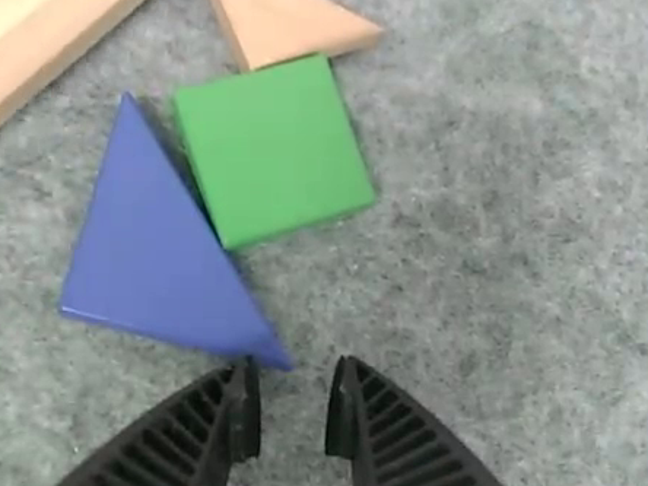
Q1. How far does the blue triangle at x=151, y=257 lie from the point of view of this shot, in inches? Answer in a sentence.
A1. From the viewpoint of this photo, the blue triangle at x=151, y=257 is 5.3in away.

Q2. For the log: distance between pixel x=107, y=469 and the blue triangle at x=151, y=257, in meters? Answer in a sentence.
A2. Going straight from pixel x=107, y=469 to the blue triangle at x=151, y=257 covers 0.050m.

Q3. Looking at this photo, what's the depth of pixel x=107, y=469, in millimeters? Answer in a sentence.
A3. From the viewpoint of this photo, pixel x=107, y=469 is 93mm away.

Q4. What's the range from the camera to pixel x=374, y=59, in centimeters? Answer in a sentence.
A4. Pixel x=374, y=59 is at a depth of 16.3cm.

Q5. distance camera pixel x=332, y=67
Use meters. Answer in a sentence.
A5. The camera is separated from pixel x=332, y=67 by 0.160m.

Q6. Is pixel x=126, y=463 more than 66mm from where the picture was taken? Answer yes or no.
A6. yes

